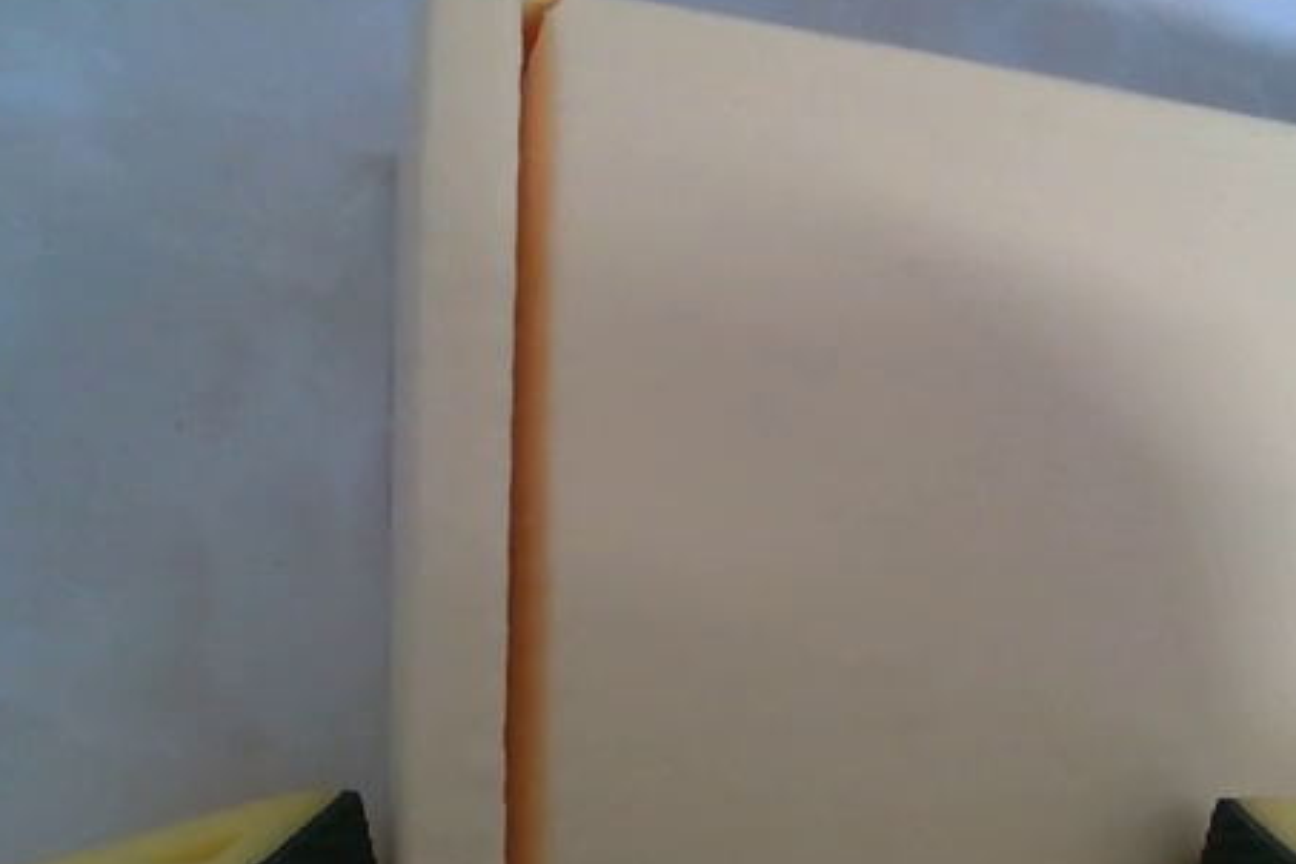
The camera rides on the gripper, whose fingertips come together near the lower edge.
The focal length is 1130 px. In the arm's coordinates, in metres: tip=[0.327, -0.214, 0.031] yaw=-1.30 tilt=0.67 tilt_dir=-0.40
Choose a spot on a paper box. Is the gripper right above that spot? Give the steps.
Paper box: pixel (1022, 613)
Where the gripper would land: (783, 857)
Offset right in the picture ≈ 0.020 m
Offset up in the picture ≈ 0.020 m
Picture right, in the arm's axes = (cos(yaw), sin(yaw)) = (cos(-1.30), sin(-1.30)) = (0.267, -0.964)
Picture up, in the arm's axes = (-sin(yaw), cos(yaw)) = (0.964, 0.267)
Move = offset right × picture right + offset up × picture up = 0.020 × (0.267, -0.964) + 0.020 × (0.964, 0.267) = (0.025, -0.014) m
Target = tip + move = (0.327, -0.214) + (0.025, -0.014) = (0.352, -0.228) m
Length of the move = √(0.025² + (-0.014)²) = 0.029 m
Lined up (within 0.02 m)? 0.029 ≥ 0.02, so no
